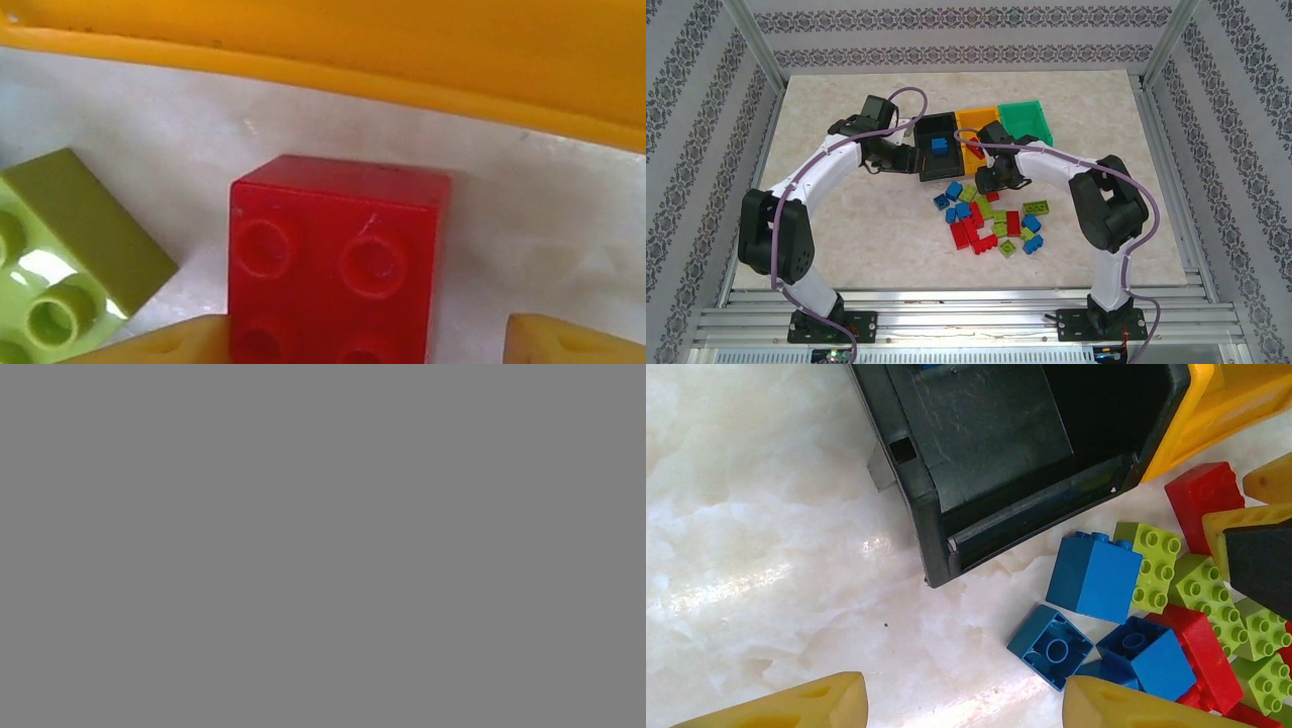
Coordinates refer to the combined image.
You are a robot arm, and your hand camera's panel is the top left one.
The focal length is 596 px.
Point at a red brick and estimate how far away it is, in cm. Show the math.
Position in the image: (329, 310)
Opposite edges: (229, 314), (431, 321)
Size in pixels = sqrt((431 - 229)^2 + (321 - 314)^2) = 202 px
Physical size ≈ 3.1 cm
Depth = focal length * physical size / size in pixels = 596 * 3.1 / 202 = 9.1 cm
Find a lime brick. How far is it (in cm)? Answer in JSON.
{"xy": [11, 280], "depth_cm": 9.5}
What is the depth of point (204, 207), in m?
0.110
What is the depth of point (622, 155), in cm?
10.2
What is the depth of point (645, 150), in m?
0.071
